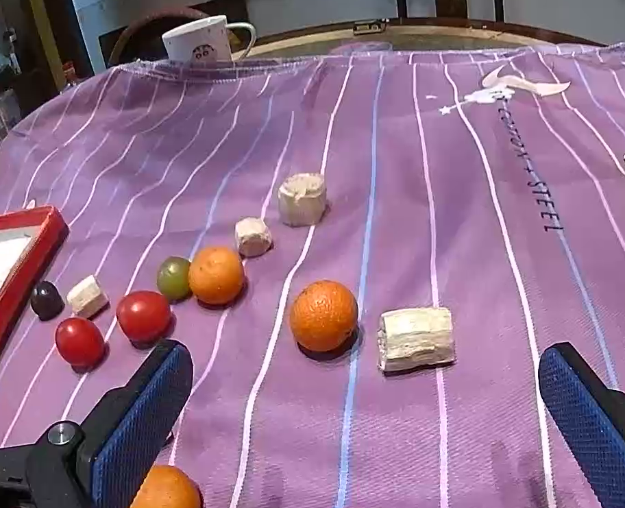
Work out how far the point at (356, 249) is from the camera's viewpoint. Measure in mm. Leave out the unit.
264

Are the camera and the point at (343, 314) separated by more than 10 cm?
yep

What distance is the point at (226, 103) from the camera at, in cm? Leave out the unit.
51.7

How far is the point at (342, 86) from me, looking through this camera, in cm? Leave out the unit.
48.1

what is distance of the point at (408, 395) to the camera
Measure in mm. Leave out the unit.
185

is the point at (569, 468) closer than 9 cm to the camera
nope

